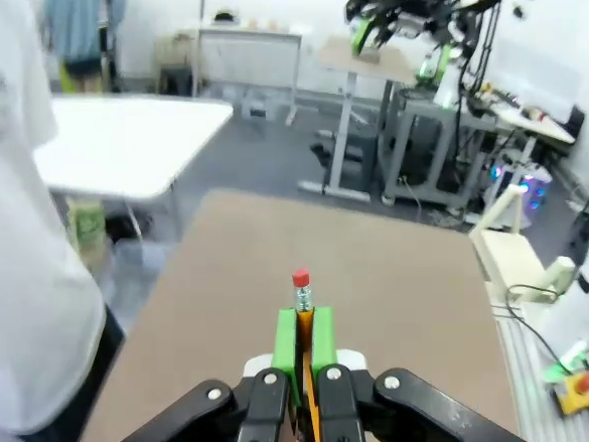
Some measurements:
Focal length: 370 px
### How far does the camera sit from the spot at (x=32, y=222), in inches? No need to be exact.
17in.

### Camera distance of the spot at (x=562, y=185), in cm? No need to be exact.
332cm.

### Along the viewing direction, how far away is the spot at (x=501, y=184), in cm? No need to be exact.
239cm.

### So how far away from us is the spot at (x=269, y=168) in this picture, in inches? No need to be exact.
111in.

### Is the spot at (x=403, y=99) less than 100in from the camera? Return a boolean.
True

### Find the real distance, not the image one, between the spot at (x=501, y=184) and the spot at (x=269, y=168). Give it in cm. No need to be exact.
178cm.

